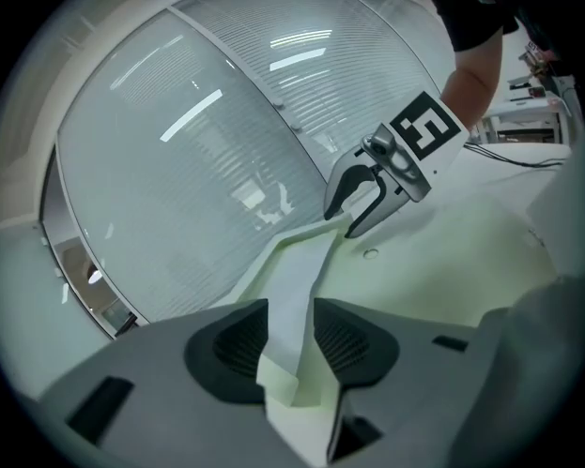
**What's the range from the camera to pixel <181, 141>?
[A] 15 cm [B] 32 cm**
B

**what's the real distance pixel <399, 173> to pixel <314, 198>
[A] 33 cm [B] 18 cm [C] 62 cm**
A

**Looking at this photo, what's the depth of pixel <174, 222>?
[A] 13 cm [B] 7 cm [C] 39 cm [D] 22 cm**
C

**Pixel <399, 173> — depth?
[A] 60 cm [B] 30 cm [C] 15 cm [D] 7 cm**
C

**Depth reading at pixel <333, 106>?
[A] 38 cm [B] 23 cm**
A

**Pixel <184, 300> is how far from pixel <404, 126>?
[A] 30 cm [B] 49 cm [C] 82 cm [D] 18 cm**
C

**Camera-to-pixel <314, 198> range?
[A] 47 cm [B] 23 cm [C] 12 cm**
A

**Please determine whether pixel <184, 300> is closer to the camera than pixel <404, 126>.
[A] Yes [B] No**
B

